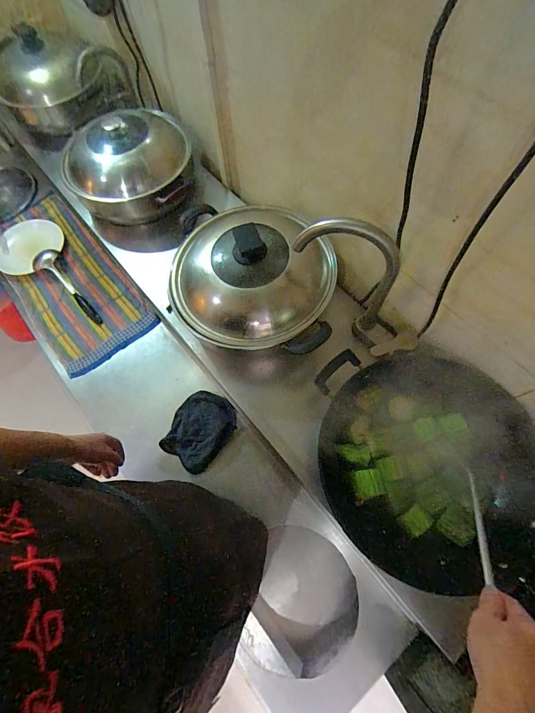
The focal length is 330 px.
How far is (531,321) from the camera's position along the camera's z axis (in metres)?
0.488

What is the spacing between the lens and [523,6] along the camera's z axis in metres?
0.321

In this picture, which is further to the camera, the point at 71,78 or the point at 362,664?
the point at 71,78

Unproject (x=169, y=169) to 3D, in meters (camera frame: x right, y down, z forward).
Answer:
(-0.237, -0.452, 0.808)

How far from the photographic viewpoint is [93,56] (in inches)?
32.50

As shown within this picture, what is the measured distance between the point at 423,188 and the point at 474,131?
0.088 metres

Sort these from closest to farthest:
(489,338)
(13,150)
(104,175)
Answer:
(489,338) → (104,175) → (13,150)

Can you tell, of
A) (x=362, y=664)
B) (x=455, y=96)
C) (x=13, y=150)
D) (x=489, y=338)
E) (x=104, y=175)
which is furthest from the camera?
(x=13, y=150)

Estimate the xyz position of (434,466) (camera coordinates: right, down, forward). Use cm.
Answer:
(31.0, 20.5, 61.7)

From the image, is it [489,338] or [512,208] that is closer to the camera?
[512,208]

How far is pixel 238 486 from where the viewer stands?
29.91 inches

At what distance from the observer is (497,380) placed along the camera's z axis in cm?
61.1

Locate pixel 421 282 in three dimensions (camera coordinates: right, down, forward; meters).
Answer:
(0.278, -0.133, 0.607)

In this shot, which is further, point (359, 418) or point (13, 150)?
point (13, 150)

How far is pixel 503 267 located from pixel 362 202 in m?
0.233

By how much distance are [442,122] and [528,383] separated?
1.387 feet

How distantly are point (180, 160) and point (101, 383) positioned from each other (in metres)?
0.586

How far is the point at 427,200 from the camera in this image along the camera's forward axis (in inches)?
19.57

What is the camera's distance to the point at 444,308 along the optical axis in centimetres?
60.3

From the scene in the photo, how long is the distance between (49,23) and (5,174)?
16.79 inches

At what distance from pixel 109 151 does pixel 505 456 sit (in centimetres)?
106.5

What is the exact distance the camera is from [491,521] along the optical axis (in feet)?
1.837

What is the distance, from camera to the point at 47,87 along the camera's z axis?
87.7 cm
